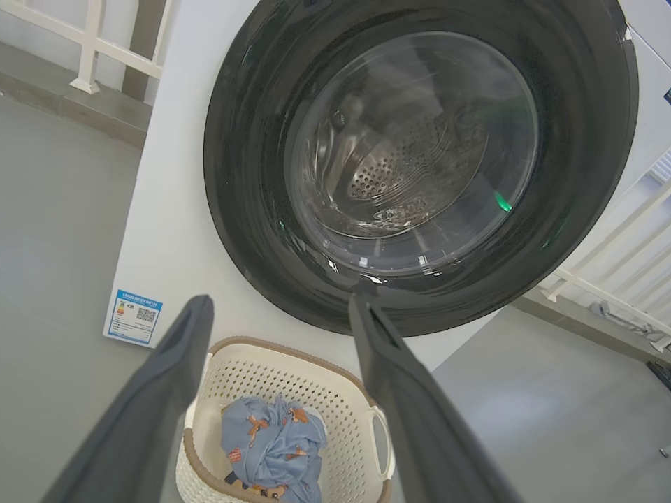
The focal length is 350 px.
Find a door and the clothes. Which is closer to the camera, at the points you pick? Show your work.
Door: pixel (249, 210), depth ~ 40.5 cm
Clothes: pixel (270, 448), depth ~ 45.2 cm
Comparison: 40.5 < 45.2
Closer: door
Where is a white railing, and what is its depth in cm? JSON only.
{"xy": [635, 222], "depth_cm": 145.0}
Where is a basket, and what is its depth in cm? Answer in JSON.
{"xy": [291, 378], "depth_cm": 58.2}
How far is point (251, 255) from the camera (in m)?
0.436
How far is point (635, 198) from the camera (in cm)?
139.7
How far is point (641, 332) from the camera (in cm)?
190.5
